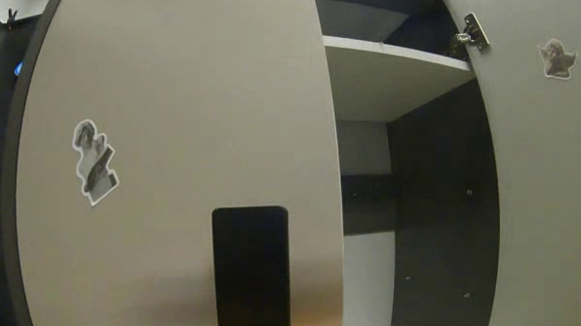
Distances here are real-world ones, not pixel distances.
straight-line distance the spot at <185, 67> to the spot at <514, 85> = 30 centimetres
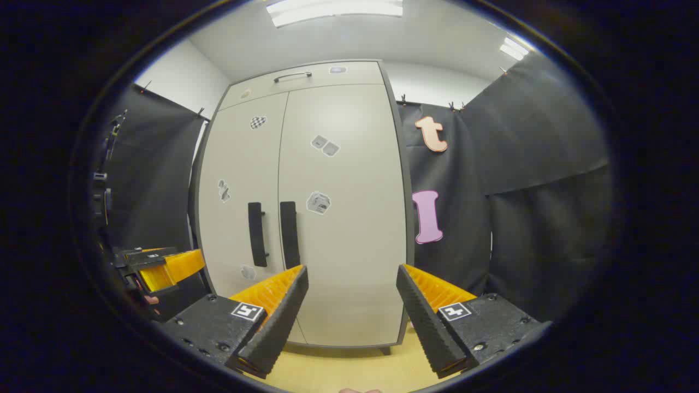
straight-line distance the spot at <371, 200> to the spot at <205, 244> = 43 centimetres
